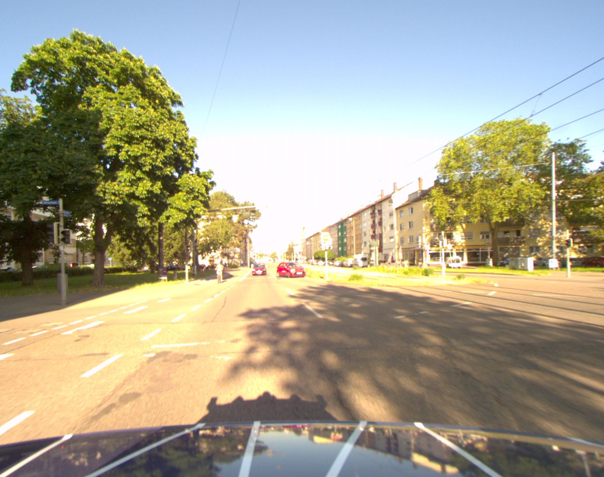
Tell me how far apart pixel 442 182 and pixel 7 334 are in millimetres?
61575

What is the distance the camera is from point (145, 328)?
24.1ft

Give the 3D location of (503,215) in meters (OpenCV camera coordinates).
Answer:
(30.22, -3.19, 53.94)

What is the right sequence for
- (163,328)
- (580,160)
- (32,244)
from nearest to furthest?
(163,328) → (32,244) → (580,160)

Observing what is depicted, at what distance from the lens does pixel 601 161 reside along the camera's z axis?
45313 millimetres

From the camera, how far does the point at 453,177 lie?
52602mm

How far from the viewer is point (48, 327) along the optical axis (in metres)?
7.44

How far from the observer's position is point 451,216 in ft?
202

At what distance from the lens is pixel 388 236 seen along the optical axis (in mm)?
76278

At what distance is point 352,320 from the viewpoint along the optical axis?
8351 mm

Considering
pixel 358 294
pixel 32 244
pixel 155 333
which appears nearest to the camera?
pixel 155 333

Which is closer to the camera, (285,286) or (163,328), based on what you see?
(163,328)

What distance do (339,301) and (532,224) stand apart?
5861 cm

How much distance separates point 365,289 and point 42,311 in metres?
13.9

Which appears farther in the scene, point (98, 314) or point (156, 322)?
point (98, 314)

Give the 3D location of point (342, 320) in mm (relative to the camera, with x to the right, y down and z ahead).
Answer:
(970, 2162, 8268)

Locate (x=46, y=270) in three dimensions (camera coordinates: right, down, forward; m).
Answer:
(-25.77, 3.10, 28.05)

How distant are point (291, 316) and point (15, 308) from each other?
35.6 feet

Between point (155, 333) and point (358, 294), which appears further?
point (358, 294)

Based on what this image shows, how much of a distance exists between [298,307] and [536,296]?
9.23 metres

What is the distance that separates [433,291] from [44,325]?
15.1 meters

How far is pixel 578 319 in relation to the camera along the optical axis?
8.57 metres

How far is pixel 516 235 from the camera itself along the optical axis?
59485 millimetres
